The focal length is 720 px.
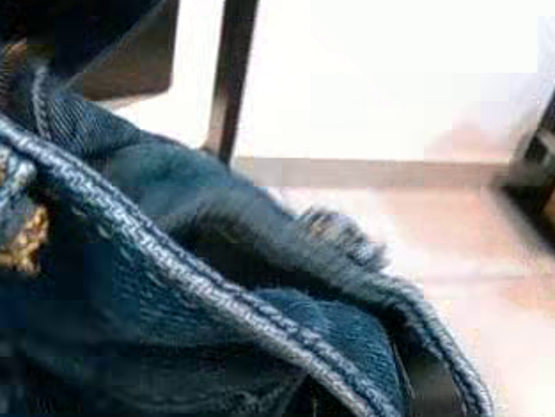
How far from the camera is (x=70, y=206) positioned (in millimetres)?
75

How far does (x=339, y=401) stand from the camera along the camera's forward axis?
0.077m

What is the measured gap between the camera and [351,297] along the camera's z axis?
0.100 metres

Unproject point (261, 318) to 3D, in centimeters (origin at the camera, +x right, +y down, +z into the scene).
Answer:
(-0.2, 1.2, 7.9)

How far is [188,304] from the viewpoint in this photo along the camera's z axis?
3.14 inches

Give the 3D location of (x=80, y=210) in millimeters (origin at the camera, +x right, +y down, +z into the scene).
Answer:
(-20, 0, 75)

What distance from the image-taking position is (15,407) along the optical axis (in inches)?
3.96

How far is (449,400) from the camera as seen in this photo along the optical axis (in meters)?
0.081

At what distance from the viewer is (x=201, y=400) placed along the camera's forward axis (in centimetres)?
9.8

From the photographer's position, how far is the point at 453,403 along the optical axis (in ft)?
0.263

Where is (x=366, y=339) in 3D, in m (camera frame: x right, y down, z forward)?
(0.010, 0.015, 0.083)

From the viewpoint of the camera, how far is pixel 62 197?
0.245ft
